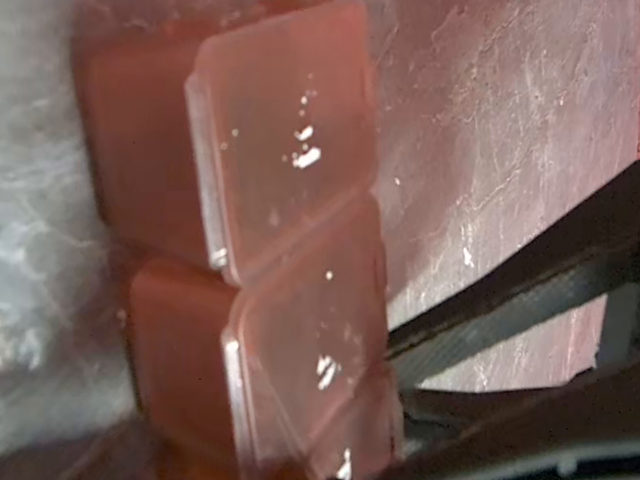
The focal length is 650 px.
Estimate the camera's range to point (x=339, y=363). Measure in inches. 4.0
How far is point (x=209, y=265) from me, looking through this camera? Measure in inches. 3.1
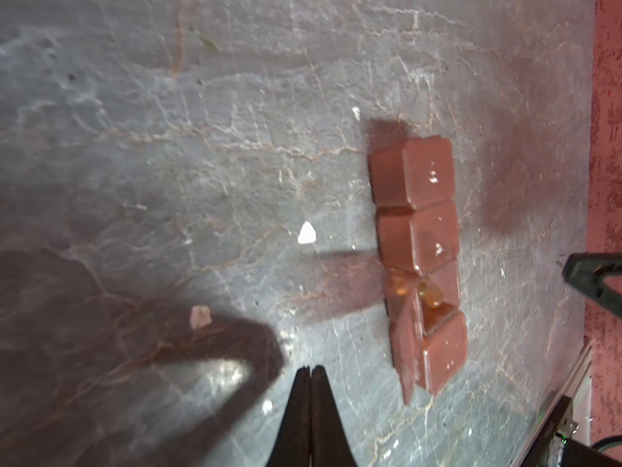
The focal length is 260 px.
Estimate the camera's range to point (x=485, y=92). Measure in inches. 8.0
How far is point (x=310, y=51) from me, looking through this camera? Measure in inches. 4.2
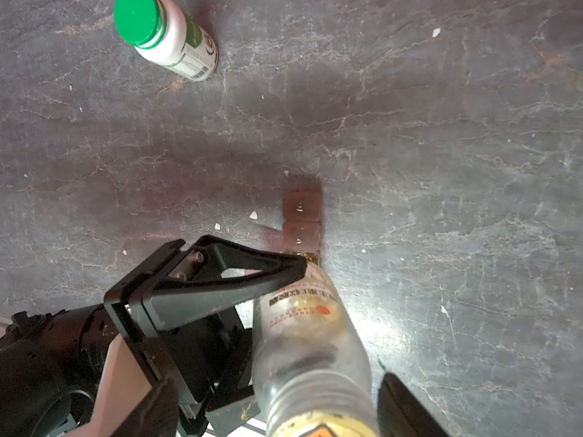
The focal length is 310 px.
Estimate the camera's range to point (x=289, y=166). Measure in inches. 13.2
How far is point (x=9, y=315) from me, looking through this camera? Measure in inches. 18.3
